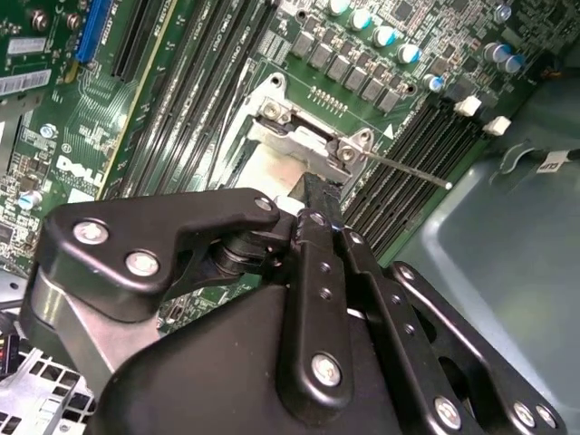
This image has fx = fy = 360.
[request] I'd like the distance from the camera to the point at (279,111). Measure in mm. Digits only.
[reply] 185
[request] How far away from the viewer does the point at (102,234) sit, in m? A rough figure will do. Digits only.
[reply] 0.07
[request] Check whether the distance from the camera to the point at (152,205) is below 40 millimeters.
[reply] No.
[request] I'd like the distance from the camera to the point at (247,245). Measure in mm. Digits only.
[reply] 110
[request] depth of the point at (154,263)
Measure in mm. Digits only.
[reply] 71
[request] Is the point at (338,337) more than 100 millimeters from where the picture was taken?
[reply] No.
